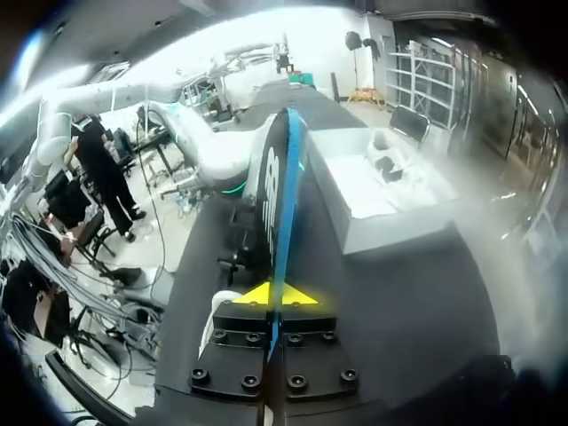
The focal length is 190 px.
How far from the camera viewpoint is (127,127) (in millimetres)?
3201

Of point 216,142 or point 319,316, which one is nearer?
point 319,316

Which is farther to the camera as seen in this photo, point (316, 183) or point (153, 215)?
point (153, 215)

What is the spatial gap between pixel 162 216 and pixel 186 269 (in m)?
1.791

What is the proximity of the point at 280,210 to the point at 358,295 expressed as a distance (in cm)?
28.4

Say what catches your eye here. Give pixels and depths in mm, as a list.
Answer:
- shoebox (390, 230): 304 mm
- insole (279, 186): 85 mm
- shoe (390, 155): 405 mm

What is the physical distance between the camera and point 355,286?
29.7 centimetres

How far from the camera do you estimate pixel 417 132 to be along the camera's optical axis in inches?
32.42

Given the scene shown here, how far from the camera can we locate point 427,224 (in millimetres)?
305

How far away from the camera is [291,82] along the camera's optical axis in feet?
6.710

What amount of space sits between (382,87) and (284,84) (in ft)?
9.169

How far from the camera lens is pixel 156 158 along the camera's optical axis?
9.630 feet

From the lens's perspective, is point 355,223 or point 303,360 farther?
point 355,223

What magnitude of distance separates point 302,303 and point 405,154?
49.0 cm

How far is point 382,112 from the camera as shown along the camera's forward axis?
3.227 meters

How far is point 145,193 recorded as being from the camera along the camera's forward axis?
91.09 inches

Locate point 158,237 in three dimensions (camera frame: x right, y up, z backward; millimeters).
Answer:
(-1190, -224, -1590)

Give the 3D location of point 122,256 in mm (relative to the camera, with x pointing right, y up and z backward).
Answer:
(-1675, -445, -1478)
